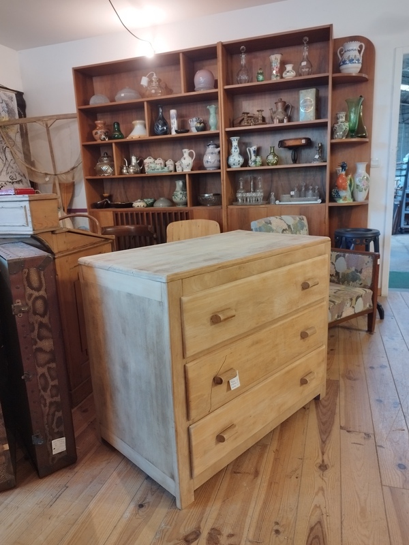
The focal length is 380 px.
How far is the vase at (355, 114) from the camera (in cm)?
301.1
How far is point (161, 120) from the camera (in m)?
3.440
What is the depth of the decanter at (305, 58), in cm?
318.4
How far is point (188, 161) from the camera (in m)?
3.558
